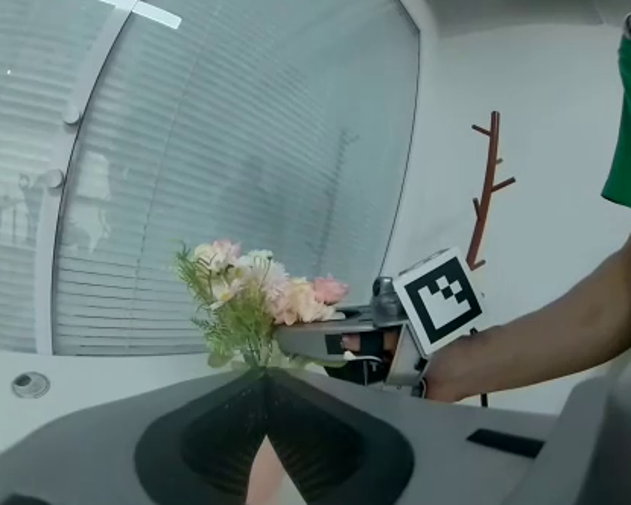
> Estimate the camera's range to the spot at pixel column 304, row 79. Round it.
Around 0.55 m
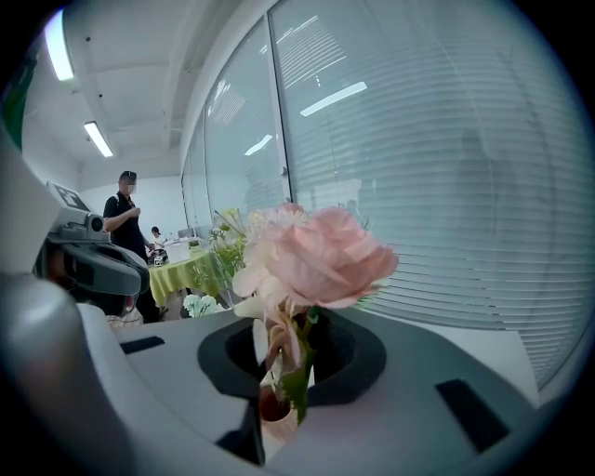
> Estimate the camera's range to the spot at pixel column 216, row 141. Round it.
Around 0.90 m
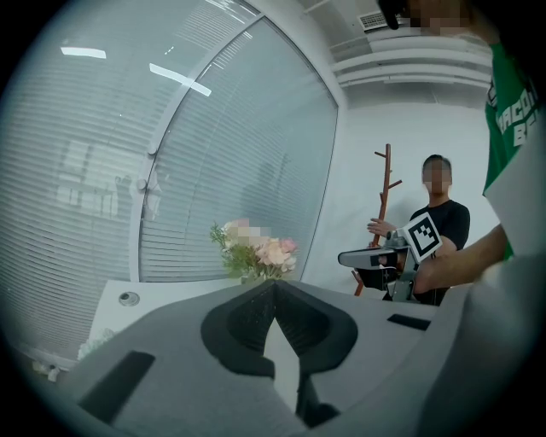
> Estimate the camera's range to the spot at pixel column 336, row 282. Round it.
Around 0.93 m
